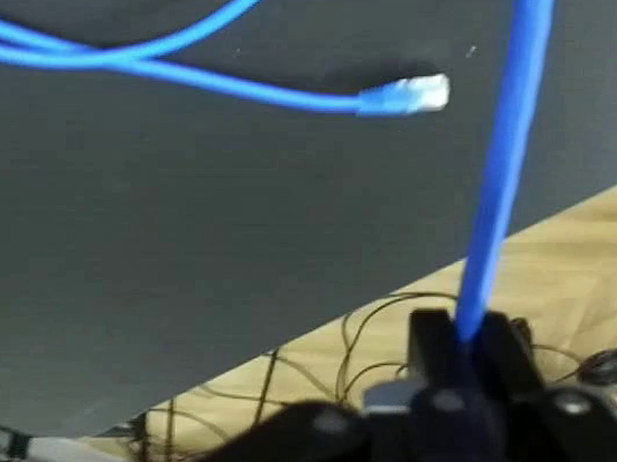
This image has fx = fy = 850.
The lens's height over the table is 29.8 cm.
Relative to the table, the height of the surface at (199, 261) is 0.0 cm.
